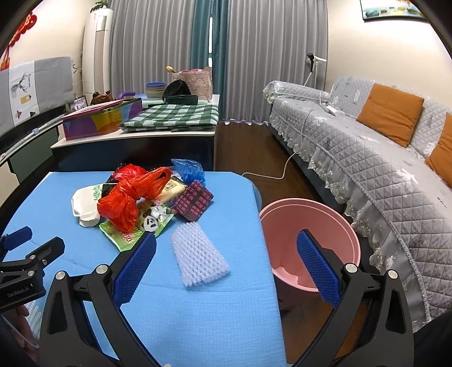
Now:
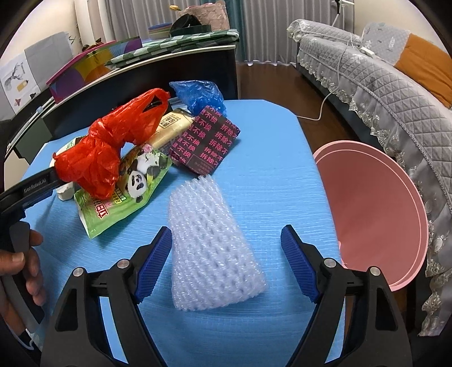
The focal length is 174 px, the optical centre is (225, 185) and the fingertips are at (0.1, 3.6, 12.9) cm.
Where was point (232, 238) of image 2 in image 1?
[210, 255]
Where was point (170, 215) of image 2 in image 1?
[174, 242]
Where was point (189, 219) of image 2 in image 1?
[184, 246]
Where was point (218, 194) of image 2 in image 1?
[201, 232]
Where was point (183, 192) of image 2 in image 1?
[180, 230]
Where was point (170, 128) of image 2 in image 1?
[171, 191]
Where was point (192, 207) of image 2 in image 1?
[186, 239]
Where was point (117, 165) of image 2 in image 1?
[137, 212]
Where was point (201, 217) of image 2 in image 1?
[192, 245]
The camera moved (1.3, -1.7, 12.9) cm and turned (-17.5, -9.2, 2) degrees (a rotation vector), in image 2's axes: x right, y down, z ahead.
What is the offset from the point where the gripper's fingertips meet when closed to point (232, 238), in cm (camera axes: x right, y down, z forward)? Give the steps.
Same point in image 1: (210, 255)
Lens distortion: too large to triangulate
Estimated depth ≈ 11.3 cm
Right of the camera ≈ 0.5 cm
Down from the camera ≈ 3.6 cm
Offset = (right, down, depth) − fingertips = (0.5, 3.6, 11.3) − (0.1, 3.6, 12.9) = (0.4, 0.0, -1.6) cm
Is that point where the fingertips would close? yes
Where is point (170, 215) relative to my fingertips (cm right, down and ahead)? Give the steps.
Same point in image 1: (174, 242)
Lens distortion: small
Corrected for the turn = (174, 242) rotated by (17.5, 9.2, -2) degrees = (206, 187)
Shift in x = 206 − 170 = 36 px
Pixels from centre = 206 − 225 = -19 px
Depth = (focal length × move right − pixels from centre × move ahead) ÷ shift = (174 × 1.3 − (-19) × 12.9) ÷ 36 = (226.2 − (-245.1)) ÷ 36 = 471.3 ÷ 36 = 13.1 cm
Right of the camera ≈ -4.3 cm
Down from the camera ≈ 2.4 cm
Offset = (right, down, depth) − fingertips = (-4.3, 2.4, 13.1) − (0.1, 3.6, 12.9) = (-4.4, -1.2, 0.2) cm
Is that point where the fingertips would close? maybe
